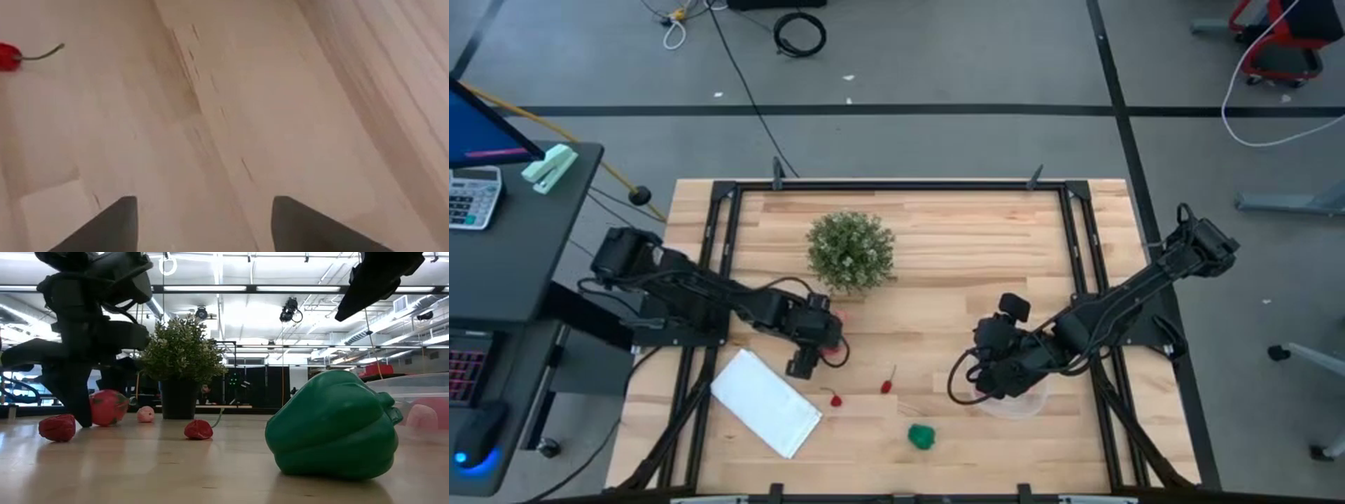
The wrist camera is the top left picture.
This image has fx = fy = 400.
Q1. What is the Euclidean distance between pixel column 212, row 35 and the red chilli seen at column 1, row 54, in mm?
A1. 156 mm

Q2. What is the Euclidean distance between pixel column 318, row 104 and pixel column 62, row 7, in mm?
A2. 209 mm

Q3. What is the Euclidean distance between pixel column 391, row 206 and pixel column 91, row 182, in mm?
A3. 205 mm

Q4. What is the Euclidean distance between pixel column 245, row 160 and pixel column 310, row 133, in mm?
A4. 54 mm

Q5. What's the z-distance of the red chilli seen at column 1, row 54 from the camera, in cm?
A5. 25.8 cm

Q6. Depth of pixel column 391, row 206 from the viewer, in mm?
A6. 287 mm

